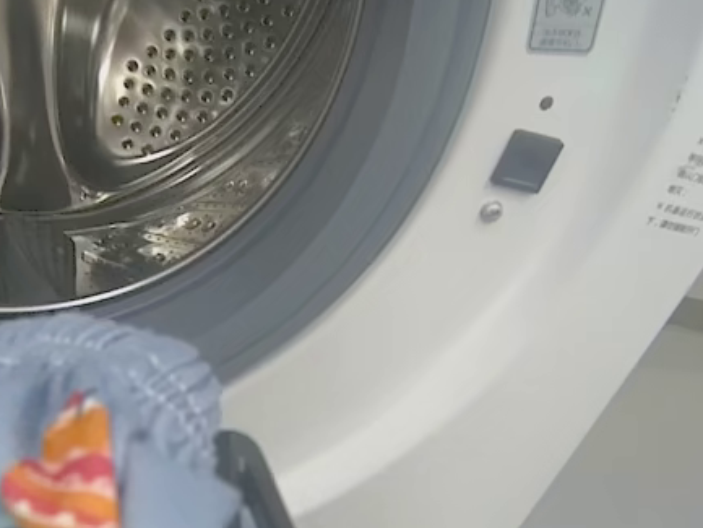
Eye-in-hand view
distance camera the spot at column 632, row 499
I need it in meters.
The depth is 0.947 meters.
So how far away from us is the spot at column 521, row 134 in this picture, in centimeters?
I'd say 29.8 centimeters.
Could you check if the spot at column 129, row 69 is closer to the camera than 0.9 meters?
yes
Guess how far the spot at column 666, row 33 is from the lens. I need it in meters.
I'd say 0.284 meters.
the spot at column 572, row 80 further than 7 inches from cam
yes
